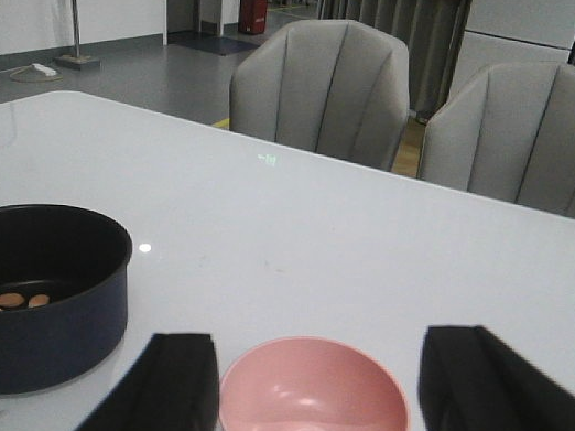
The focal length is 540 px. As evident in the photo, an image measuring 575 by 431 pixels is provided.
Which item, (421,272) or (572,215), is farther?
(572,215)

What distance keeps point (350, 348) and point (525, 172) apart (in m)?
0.959

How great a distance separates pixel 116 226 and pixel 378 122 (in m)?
0.902

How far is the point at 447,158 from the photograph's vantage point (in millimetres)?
1219

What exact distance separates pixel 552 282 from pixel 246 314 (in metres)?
0.388

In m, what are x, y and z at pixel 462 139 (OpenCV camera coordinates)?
(0.394, -0.172, 1.217)

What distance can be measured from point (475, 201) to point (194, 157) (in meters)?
0.465

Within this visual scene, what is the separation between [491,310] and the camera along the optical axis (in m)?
0.600

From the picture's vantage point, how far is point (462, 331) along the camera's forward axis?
10.7 centimetres

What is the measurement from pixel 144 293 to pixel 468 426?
0.517 meters

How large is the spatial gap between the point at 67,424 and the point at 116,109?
2.565 ft

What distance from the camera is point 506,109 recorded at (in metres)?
1.212

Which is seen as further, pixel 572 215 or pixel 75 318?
pixel 572 215

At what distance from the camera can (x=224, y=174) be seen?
0.860 m

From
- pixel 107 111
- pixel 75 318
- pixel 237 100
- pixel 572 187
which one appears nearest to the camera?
pixel 75 318

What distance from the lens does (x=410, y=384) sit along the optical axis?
0.485m

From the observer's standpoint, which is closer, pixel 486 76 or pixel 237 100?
pixel 486 76

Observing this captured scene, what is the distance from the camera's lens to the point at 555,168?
46.74 inches

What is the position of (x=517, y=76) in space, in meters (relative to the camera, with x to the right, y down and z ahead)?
(0.513, -0.310, 1.205)

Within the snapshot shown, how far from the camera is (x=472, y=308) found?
601 mm

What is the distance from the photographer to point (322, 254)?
67.3 centimetres

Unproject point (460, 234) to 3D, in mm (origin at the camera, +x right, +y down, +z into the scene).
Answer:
(244, 26, 757)

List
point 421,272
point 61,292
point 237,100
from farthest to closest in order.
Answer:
point 237,100 → point 421,272 → point 61,292
